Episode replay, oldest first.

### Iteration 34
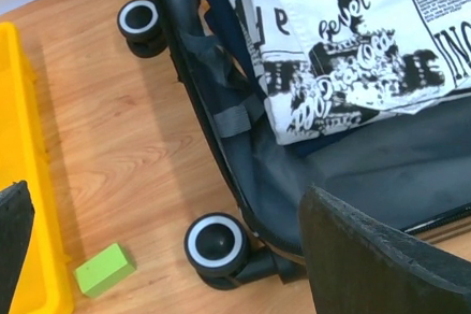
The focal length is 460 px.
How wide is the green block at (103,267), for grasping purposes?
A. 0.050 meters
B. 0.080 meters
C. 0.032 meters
C.

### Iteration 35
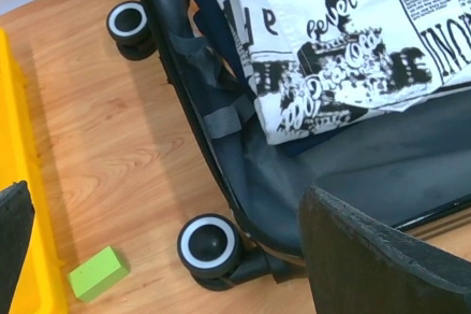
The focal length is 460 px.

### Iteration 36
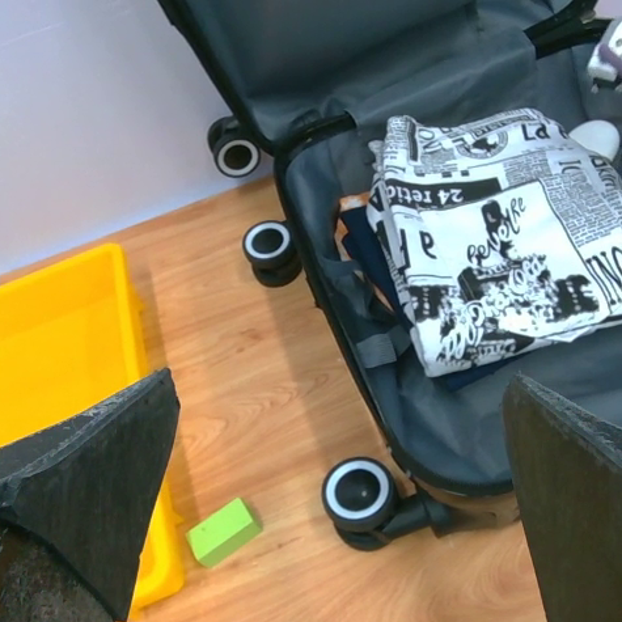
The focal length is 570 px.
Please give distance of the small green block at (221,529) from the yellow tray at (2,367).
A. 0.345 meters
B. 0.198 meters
A.

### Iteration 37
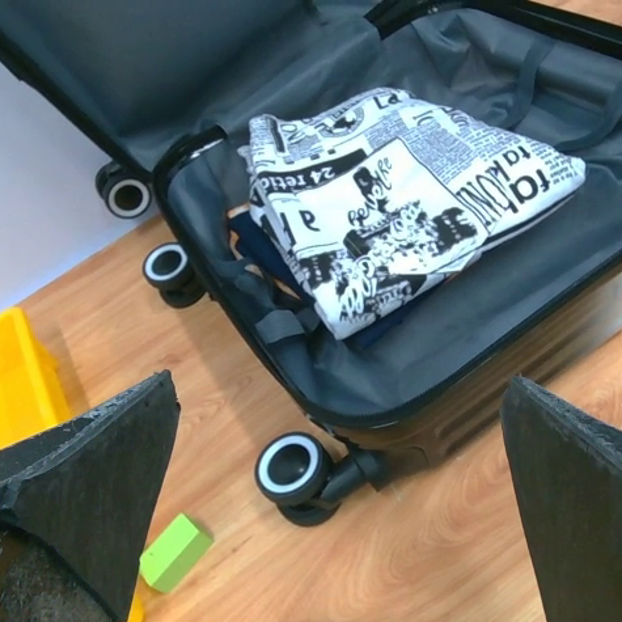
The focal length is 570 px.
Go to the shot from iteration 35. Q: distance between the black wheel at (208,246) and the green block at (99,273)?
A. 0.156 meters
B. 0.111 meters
B.
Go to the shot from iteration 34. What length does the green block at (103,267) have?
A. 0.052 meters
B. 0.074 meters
A.
